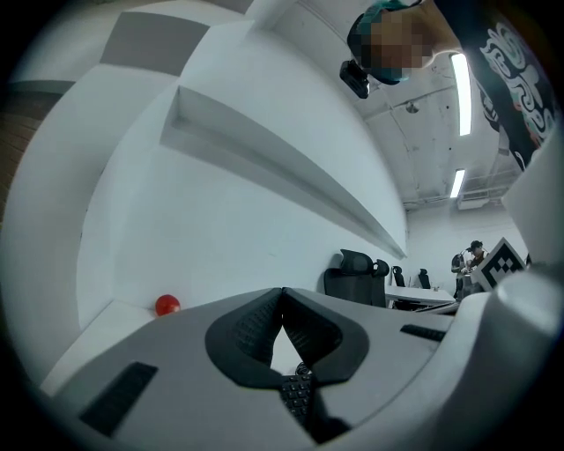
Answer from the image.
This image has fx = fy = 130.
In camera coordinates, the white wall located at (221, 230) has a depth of 489 mm.
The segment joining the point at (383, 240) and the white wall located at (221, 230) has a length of 2314 mm.
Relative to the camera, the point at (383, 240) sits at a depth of 1840 mm.
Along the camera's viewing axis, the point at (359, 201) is 906 mm out.
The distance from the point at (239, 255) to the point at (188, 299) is 258 mm.
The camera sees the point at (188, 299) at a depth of 384 mm.
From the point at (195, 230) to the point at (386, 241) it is 2579 mm.
